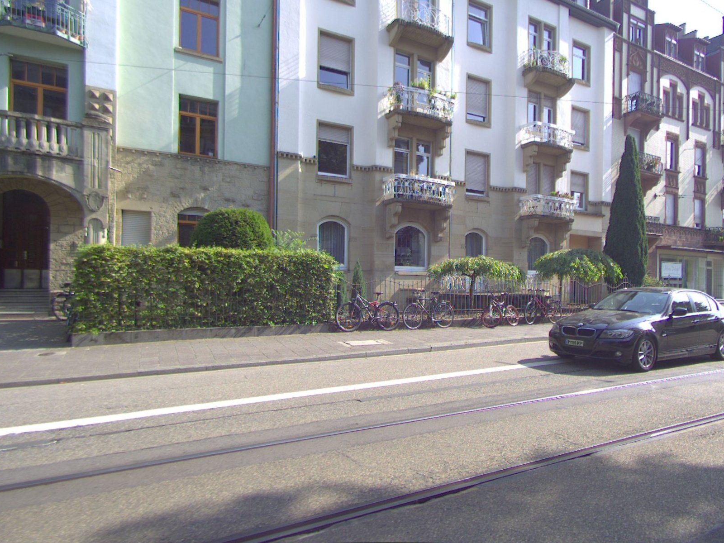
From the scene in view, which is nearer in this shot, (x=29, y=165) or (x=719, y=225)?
(x=29, y=165)

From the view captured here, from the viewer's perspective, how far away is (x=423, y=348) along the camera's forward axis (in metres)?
9.52

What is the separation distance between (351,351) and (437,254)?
1171 centimetres

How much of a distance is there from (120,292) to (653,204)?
30208 millimetres

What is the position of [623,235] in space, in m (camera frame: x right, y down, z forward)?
(10.82, -1.46, 17.80)

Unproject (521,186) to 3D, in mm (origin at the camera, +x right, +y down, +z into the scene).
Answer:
(7998, -4111, 21937)

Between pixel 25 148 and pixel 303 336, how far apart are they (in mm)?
8598

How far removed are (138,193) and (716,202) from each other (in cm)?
3700

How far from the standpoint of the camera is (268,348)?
29.2ft

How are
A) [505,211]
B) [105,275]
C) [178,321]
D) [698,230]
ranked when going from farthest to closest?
[698,230]
[505,211]
[178,321]
[105,275]

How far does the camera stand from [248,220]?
38.2 feet

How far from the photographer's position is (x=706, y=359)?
26.7 feet

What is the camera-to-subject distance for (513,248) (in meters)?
21.8

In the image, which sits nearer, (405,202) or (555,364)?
(555,364)

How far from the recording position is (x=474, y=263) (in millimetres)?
15756

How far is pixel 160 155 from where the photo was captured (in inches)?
602

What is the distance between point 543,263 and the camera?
18.0 meters

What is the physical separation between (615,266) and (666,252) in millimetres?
15436

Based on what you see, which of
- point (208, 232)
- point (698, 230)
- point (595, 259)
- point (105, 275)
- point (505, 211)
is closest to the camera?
point (105, 275)

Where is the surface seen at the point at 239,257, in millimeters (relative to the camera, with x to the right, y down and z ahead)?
(-2821, -301, 10497)

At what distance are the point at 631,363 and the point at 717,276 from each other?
3174cm

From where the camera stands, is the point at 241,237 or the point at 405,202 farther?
the point at 405,202

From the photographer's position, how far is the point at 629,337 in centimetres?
753
